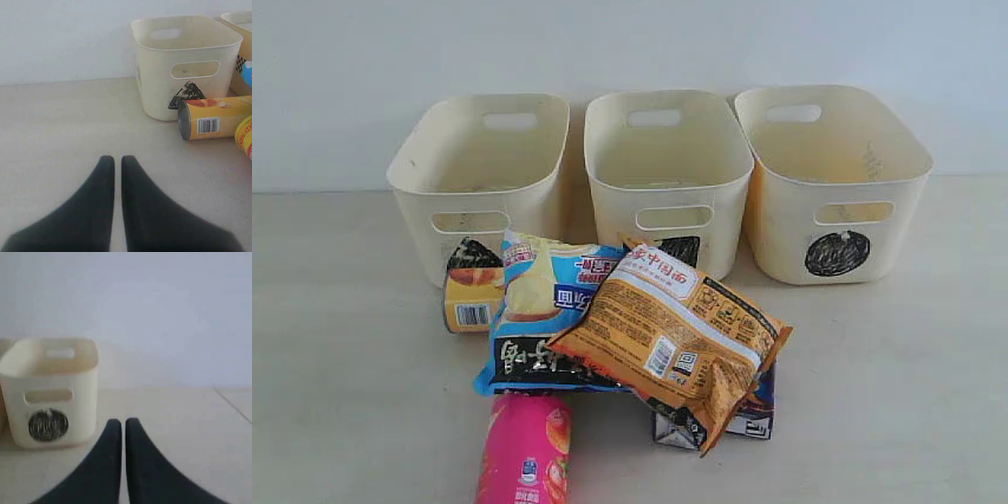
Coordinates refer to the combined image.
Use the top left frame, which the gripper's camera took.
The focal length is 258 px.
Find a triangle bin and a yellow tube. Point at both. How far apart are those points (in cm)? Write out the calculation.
Triangle bin: at (183, 63), depth ≈ 42.3 cm
Yellow tube: at (218, 117), depth ≈ 40.4 cm
Difference across the image ≈ 10.1 cm
Depth difference = 42.3 - 40.4 = 1.9 cm
Total distance = √(difference across the image² + depth difference²) = √(10.1² + 1.9²) = 10.3 cm
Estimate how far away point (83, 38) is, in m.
0.632
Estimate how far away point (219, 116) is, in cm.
40.4
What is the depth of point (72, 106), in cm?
57.6
